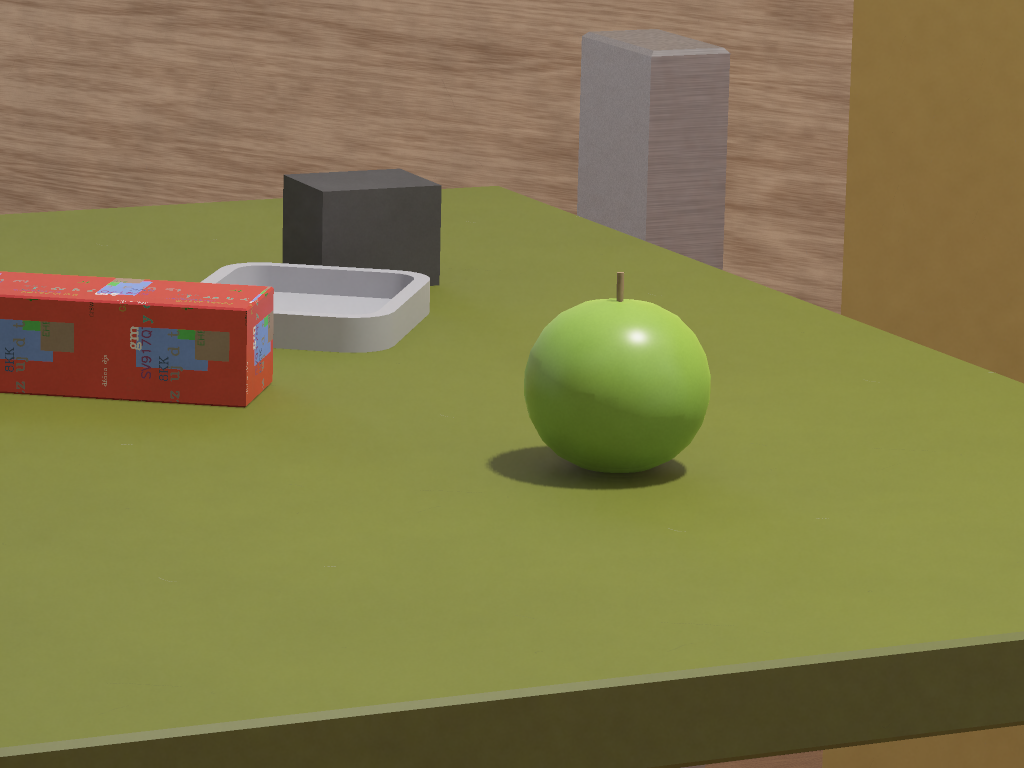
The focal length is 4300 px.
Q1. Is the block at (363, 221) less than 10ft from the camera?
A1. yes

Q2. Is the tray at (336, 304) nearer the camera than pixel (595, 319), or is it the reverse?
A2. pixel (595, 319)

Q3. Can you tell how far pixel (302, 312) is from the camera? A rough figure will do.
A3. roughly 6ft

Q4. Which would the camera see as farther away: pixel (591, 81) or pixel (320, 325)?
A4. pixel (591, 81)

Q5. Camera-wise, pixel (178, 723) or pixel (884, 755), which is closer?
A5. pixel (178, 723)

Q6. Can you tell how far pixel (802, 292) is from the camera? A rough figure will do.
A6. roughly 14ft

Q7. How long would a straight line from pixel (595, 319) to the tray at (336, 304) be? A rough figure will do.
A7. roughly 1ft

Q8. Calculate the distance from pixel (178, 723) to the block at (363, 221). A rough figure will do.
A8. roughly 2ft

